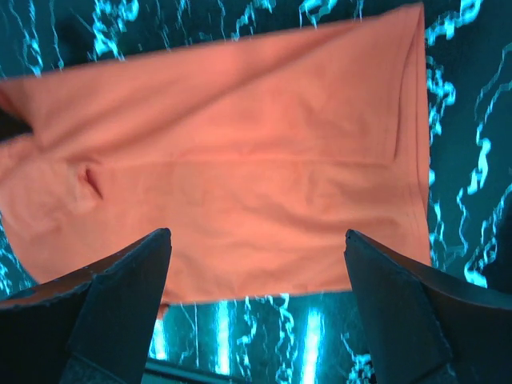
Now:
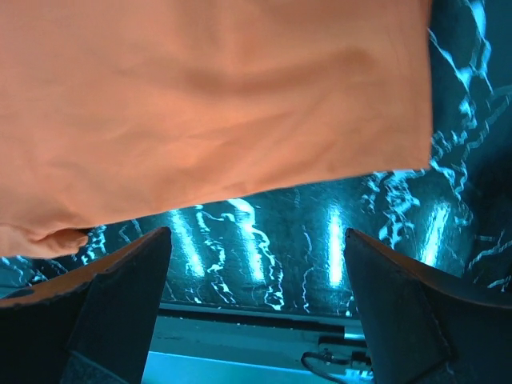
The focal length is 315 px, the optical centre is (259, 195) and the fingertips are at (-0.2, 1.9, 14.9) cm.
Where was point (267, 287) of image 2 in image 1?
[281, 363]
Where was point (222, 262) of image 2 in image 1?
[252, 336]
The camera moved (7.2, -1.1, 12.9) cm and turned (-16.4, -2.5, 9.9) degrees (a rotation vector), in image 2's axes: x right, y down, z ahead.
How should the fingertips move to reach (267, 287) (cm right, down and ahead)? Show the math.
Match in image 1: (281, 363)
Lens distortion: small
With the camera's turn undone = (281, 363) rotated by (16.4, 2.5, -9.9) degrees = (311, 254)
Shift in x = 311 − 267 = 44 px
Pixels from centre = 311 − 259 = 52 px
Depth = (focal length × move right − pixels from centre × move ahead) / shift = (315 × 7.2 − 52 × 12.9) / 44 = (2268 − 670.8) / 44 = 1597.2 / 44 = 36.3 cm
Right of the camera = (x − centre x) × depth / focal length = (267 − 259) × 36.3 / 315 = 0.9 cm
Down from the camera = (y − centre y) × depth / focal length = (287 − 195) × 36.3 / 315 = 10.6 cm
From the fingertips = (right, down, depth) − fingertips = (0.9, 10.6, 36.3) − (-0.2, 1.9, 14.9) = (1.1, 8.7, 21.4) cm
If I closed now, would that point be between the fingertips? no
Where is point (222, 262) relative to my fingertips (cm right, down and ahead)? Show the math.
Match in image 1: (252, 336)
Lens distortion: small
With the camera's turn undone = (252, 336) rotated by (16.4, 2.5, -9.9) degrees = (281, 236)
Shift in x = 281 − 222 = 59 px
Pixels from centre = 281 − 259 = 22 px
Depth = (focal length × move right − pixels from centre × move ahead) / shift = (315 × 7.2 − 22 × 12.9) / 59 = (2268 − 283.8) / 59 = 1984.2 / 59 = 33.6 cm
Right of the camera = (x − centre x) × depth / focal length = (222 − 259) × 33.6 / 315 = -3.9 cm
Down from the camera = (y − centre y) × depth / focal length = (262 − 195) × 33.6 / 315 = 7.1 cm
From the fingertips = (right, down, depth) − fingertips = (-3.9, 7.1, 33.6) − (-0.2, 1.9, 14.9) = (-3.7, 5.2, 18.7) cm
If I closed now, would that point be between the fingertips? no
